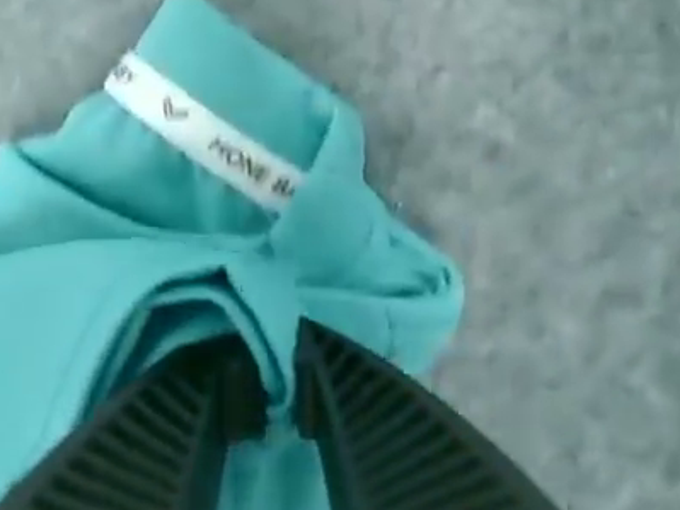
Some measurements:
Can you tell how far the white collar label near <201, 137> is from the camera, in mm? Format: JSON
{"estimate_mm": 151}
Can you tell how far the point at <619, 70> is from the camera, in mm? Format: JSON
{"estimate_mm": 182}
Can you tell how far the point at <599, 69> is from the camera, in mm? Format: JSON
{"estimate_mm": 182}
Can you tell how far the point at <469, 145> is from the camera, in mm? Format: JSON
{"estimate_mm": 179}
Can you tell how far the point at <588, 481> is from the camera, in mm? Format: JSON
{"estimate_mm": 174}
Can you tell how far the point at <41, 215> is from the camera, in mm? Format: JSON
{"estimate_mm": 149}
